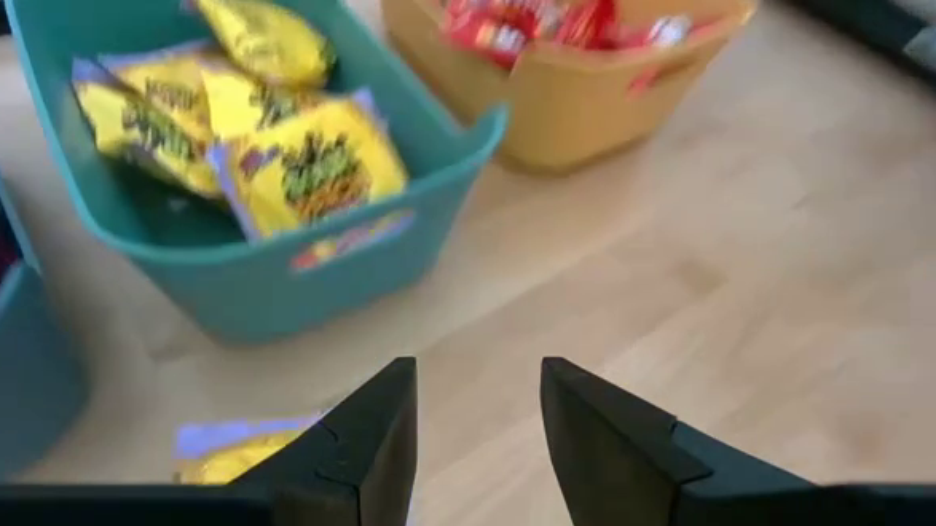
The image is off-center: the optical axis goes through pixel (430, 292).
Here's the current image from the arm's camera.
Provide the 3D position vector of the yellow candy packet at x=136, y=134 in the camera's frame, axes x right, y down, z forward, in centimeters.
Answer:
(-11.7, -6.3, 20.4)
